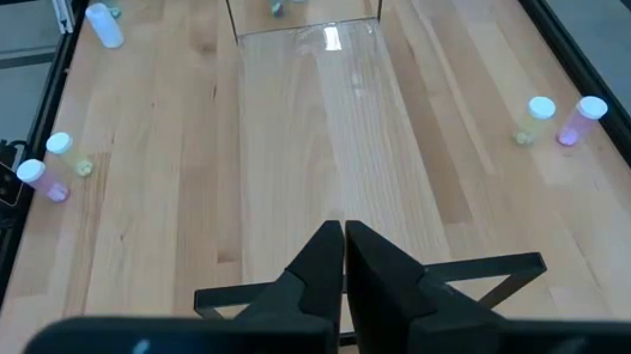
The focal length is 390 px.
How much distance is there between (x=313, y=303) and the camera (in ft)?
0.207

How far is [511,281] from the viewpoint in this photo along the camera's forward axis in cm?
23.6

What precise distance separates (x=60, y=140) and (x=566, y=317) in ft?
1.858

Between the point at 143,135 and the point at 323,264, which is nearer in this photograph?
the point at 323,264

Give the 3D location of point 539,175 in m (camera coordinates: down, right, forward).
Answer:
(-0.002, 0.259, 0.453)

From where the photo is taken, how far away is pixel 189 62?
1.912 feet

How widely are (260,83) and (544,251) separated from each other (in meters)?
0.375

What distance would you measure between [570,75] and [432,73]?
0.592 feet

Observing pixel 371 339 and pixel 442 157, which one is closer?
pixel 371 339

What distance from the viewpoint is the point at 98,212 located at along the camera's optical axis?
456 millimetres

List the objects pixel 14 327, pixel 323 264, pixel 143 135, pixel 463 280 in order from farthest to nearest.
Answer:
pixel 143 135 → pixel 14 327 → pixel 463 280 → pixel 323 264

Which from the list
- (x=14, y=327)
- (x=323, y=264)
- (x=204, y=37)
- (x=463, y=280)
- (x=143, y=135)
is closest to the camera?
(x=323, y=264)

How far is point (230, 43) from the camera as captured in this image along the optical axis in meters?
0.600

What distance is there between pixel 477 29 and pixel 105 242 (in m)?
0.588

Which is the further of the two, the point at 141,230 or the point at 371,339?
the point at 141,230

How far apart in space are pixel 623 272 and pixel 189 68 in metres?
0.589

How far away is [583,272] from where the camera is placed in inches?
15.49

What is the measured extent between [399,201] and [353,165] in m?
0.062

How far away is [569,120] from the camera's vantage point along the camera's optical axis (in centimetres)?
45.2

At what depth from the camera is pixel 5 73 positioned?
1749 millimetres

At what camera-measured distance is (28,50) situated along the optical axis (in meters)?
1.767

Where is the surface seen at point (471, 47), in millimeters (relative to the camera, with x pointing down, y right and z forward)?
(-189, 226, 567)

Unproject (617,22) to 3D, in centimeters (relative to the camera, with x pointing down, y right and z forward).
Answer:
(-70.2, 136.5, 176.9)
